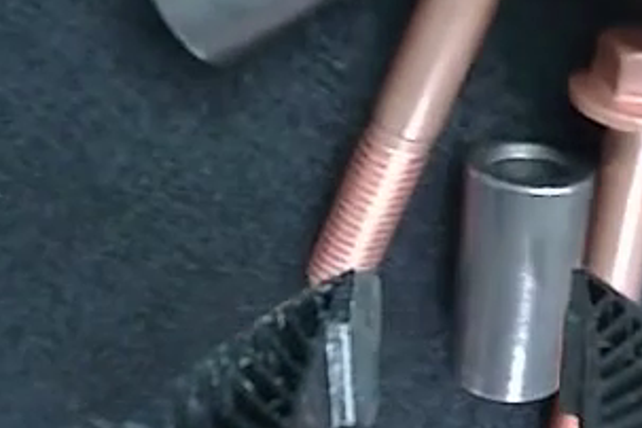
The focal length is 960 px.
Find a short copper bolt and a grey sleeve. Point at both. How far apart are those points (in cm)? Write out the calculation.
Short copper bolt: pixel (636, 176), depth: about 14.7 cm
Grey sleeve: pixel (520, 272), depth: about 14.7 cm
Difference in the image plane: about 2.3 cm
Depth difference = 14.7 - 14.7 = 0.0 cm
Distance = sqrt(difference in the image plane^2 + depth difference^2) = sqrt(2.3^2 + 0.0^2) = 2.3 cm
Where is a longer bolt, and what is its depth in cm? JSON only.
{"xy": [446, 47], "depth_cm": 13.9}
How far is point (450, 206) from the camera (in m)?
0.16
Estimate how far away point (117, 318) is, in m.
0.16
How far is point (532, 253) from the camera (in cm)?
14.6
